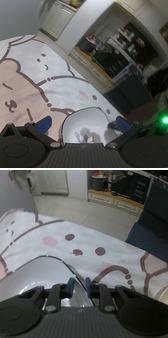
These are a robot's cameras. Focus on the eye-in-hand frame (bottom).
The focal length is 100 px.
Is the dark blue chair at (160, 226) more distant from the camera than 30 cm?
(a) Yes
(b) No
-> a
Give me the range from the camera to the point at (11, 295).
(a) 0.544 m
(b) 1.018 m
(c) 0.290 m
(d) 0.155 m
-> d
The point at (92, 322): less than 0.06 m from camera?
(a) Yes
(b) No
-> a
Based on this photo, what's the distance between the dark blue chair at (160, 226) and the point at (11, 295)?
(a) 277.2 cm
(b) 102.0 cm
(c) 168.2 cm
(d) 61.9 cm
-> b
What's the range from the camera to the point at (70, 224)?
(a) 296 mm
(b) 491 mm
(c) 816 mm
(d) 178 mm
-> a
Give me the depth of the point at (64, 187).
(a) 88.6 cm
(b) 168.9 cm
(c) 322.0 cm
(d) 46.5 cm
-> b
